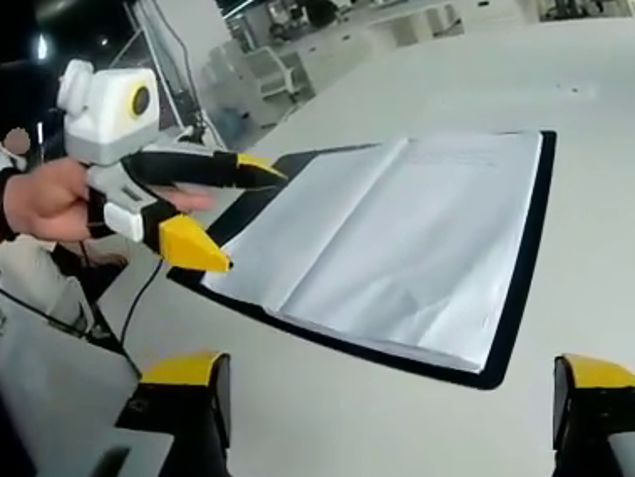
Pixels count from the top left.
far object point (116,340) vs point (413,109) ... point (413,109)
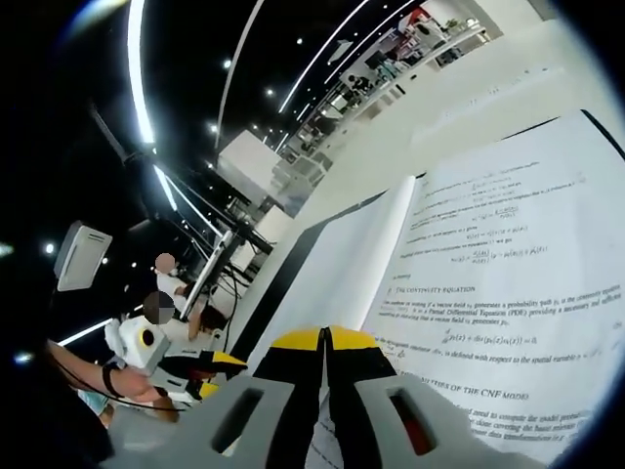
far object point (241,148) vs point (309,274) ... point (241,148)
